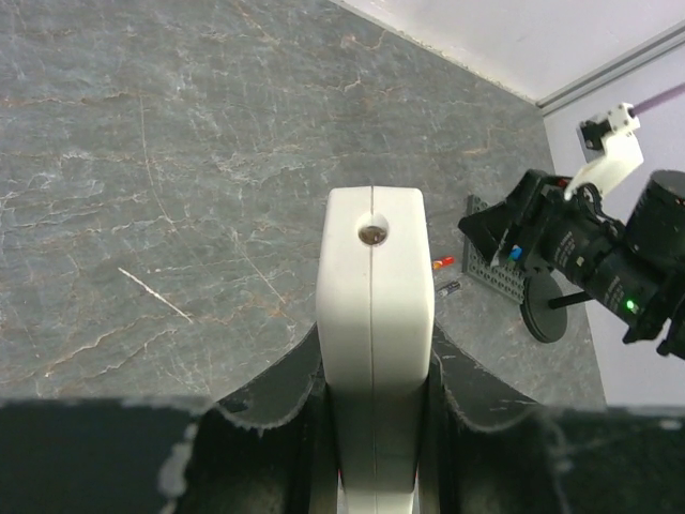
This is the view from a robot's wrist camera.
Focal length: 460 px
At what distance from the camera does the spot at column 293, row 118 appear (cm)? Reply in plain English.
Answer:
The spot at column 293, row 118 appears at a camera distance of 51.3 cm.
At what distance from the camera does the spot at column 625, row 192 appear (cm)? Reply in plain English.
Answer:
The spot at column 625, row 192 appears at a camera distance of 79.4 cm.
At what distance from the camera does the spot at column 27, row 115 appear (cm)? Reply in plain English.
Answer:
The spot at column 27, row 115 appears at a camera distance of 36.4 cm.
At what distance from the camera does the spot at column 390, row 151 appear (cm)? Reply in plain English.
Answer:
The spot at column 390, row 151 appears at a camera distance of 59.3 cm.
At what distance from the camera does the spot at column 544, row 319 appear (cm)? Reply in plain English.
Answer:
The spot at column 544, row 319 appears at a camera distance of 68.4 cm.
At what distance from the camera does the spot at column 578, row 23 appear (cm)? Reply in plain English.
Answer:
The spot at column 578, row 23 appears at a camera distance of 71.0 cm.
